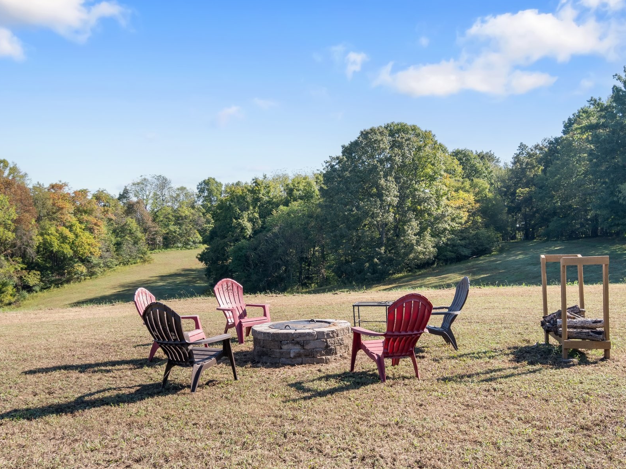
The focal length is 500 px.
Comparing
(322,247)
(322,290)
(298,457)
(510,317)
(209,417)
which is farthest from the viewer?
(322,247)

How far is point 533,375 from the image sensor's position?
551 centimetres

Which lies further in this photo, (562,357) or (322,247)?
(322,247)

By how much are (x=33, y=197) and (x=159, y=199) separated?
102ft

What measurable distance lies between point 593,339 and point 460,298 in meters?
1.79

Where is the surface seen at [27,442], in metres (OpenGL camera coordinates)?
(-2.41, -1.76, -4.26)

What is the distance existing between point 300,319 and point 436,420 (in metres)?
4.65

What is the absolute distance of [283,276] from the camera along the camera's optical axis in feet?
105

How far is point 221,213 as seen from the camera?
122 ft

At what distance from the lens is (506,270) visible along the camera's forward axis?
26.1m

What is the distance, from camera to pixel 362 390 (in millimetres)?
5344

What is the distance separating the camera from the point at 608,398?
15.3 ft

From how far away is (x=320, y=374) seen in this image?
19.7 ft

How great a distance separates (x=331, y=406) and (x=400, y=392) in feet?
2.73

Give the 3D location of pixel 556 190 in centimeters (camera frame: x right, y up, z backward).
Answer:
(1845, 336, -3723)

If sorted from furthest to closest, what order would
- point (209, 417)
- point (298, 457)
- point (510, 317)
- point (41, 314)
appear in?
1. point (41, 314)
2. point (510, 317)
3. point (209, 417)
4. point (298, 457)

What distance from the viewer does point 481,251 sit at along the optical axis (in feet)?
111

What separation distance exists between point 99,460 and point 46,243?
124ft

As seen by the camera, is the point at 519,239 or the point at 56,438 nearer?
the point at 56,438

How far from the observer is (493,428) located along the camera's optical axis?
4121 mm

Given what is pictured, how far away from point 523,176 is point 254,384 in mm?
40899

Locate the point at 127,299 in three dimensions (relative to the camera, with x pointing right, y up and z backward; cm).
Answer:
(-1185, -414, -3189)
